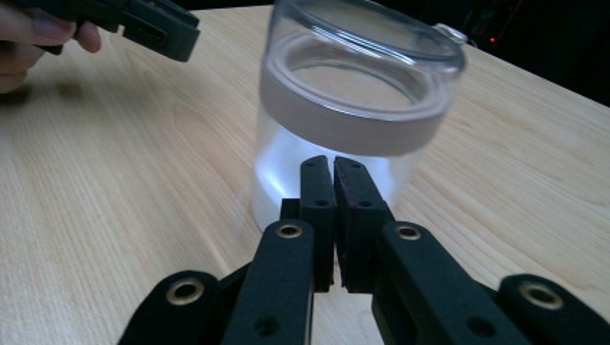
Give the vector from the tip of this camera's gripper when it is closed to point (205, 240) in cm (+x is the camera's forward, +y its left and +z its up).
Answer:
(5.1, 6.1, -2.9)

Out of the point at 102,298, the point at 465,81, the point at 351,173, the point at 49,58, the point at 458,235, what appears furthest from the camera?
the point at 465,81

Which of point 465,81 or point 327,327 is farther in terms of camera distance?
point 465,81

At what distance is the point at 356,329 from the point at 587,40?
5.118 ft

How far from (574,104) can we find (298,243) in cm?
46.7

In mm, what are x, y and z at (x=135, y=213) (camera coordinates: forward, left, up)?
(169, 91, -22)

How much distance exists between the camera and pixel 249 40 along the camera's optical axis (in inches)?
14.22

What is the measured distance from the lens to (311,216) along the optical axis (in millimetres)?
78

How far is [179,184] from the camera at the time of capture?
0.19m

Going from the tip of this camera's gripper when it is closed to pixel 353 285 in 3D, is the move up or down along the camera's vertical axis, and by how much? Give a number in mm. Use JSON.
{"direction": "down", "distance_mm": 23}

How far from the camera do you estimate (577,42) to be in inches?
46.38

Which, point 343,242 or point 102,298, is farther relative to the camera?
point 102,298

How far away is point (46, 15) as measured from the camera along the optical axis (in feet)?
0.54

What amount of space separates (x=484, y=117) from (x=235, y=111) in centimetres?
24.7

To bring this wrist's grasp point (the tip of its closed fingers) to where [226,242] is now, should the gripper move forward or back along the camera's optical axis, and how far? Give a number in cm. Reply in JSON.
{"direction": "forward", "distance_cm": 5.2}

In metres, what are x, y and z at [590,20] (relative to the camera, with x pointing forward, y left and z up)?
(1.143, -1.048, 0.556)

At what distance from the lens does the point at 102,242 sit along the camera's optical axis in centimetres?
15.3

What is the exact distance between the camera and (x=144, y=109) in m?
0.24

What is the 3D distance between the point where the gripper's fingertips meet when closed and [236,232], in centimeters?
7.8

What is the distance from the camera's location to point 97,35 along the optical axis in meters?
0.23

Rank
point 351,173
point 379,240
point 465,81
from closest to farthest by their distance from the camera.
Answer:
point 379,240, point 351,173, point 465,81

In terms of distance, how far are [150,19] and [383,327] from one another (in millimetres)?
198

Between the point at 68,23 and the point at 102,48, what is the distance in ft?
0.47

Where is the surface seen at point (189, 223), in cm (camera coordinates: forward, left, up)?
(16.9, 6.3, -2.8)

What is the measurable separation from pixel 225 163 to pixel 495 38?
1688 mm

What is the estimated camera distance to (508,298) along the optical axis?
55 mm

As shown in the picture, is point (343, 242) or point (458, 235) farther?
point (458, 235)
